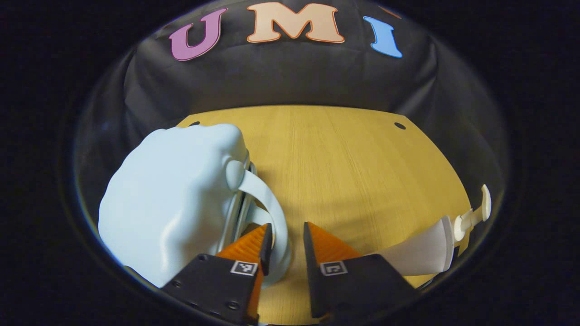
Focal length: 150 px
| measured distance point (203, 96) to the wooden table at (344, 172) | 65.5 centimeters |
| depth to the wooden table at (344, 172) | 29.1 centimeters |
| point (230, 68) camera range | 39.5 centimeters |
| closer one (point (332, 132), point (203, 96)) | Point (332, 132) |
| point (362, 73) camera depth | 39.8 centimeters |
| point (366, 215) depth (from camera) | 21.9 centimeters |
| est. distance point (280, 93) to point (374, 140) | 39.7 centimeters |
